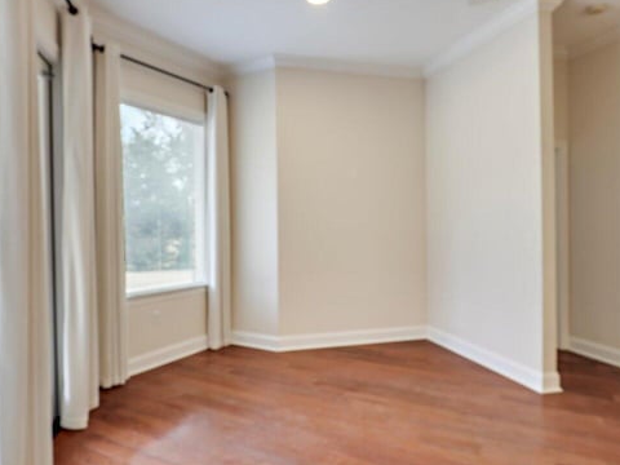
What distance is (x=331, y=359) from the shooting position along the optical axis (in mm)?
4033

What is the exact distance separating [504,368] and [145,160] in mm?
3466

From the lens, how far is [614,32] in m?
3.72

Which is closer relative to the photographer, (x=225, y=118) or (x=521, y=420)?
(x=521, y=420)

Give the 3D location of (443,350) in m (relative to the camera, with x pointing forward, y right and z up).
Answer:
(4.29, 1.30, -1.15)

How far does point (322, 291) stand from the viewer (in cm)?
446

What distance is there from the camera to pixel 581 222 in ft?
13.4

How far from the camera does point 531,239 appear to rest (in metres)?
3.29

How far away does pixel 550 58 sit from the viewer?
10.6 feet

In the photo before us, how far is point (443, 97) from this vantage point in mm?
4418

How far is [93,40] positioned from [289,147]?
6.13ft

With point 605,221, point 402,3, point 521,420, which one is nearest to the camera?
point 521,420

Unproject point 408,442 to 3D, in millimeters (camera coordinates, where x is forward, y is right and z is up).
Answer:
(2473, 554, -1180)

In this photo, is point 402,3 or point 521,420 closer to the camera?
point 521,420

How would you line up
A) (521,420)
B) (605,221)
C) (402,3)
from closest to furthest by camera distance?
1. (521,420)
2. (402,3)
3. (605,221)

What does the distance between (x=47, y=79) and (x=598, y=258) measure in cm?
454

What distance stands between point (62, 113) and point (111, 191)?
0.70 meters

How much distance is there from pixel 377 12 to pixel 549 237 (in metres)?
2.11

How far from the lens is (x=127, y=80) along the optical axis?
364 cm

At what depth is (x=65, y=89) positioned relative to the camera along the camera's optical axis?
275cm

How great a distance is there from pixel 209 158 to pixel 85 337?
2.12m

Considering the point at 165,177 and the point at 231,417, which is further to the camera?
the point at 165,177

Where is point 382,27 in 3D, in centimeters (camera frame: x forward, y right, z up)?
(368, 60, 169)
